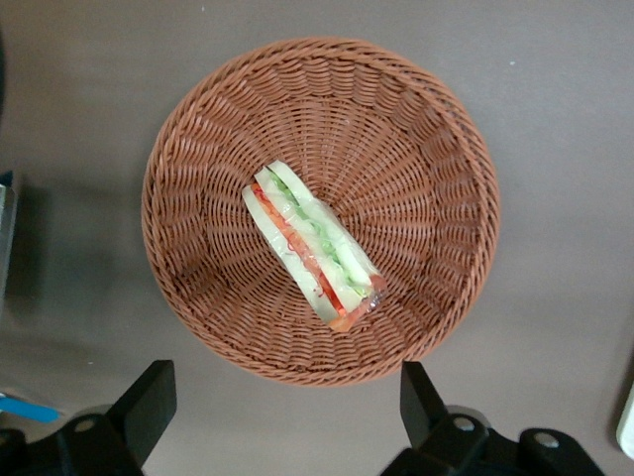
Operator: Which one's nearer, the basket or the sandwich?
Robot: The sandwich.
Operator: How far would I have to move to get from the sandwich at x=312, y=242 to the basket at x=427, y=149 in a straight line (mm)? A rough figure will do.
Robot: 134 mm.
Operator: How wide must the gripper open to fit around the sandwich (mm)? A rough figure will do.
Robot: 53 mm.
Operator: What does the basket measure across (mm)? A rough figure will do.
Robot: 289 mm.
